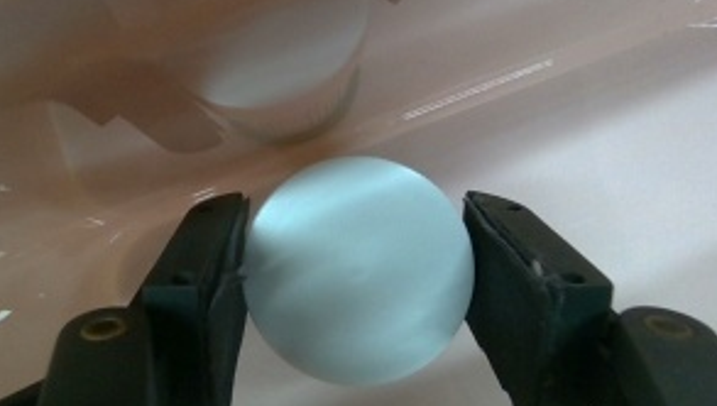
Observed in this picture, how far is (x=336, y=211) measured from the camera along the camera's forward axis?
3.50 inches

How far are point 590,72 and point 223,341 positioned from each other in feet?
0.403

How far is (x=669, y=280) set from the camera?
155 millimetres

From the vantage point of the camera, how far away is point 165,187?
0.467 ft

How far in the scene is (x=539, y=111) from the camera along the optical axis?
0.150 m

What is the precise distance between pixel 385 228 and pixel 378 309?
1.4 cm

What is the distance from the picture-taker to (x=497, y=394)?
152 mm

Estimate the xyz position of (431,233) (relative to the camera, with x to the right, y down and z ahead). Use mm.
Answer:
(12, 5, 91)

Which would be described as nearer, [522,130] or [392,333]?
[392,333]

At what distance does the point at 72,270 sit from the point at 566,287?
0.418ft

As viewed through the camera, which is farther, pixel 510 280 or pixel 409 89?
pixel 409 89

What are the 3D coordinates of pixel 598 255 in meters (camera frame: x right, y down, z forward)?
(0.065, 0.014, 0.153)

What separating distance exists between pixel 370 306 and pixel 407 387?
7.0 centimetres

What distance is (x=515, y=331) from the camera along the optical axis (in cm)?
8.4

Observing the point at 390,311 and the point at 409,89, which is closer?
the point at 390,311

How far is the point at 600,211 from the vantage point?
0.500 feet

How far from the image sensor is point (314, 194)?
8.9 cm

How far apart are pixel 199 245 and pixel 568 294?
0.054m

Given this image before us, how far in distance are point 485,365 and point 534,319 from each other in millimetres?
80

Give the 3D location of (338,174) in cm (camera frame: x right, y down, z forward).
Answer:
(-0.4, -0.5, 8.9)

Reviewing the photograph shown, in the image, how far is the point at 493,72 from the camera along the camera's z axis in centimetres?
14.8
